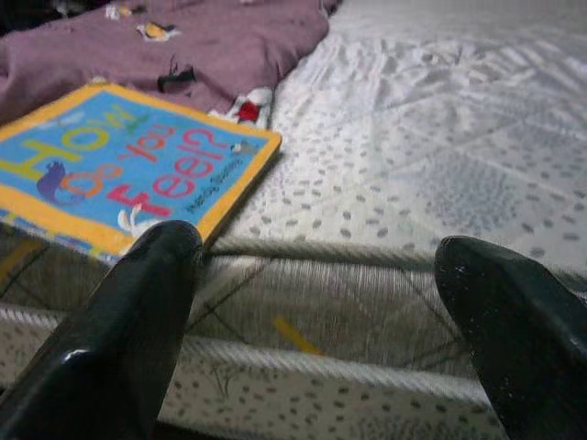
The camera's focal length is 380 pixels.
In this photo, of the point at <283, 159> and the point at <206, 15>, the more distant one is the point at <206, 15>.
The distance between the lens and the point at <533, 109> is 37.8 centimeters.
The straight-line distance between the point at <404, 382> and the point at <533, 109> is 32.0 centimeters.
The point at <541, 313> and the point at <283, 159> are 26.1 centimeters apart.
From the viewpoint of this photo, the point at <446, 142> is 32.4 centimeters away.
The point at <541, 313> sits 6.1 centimeters from the camera.
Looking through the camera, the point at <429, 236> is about 22.4 centimeters away.
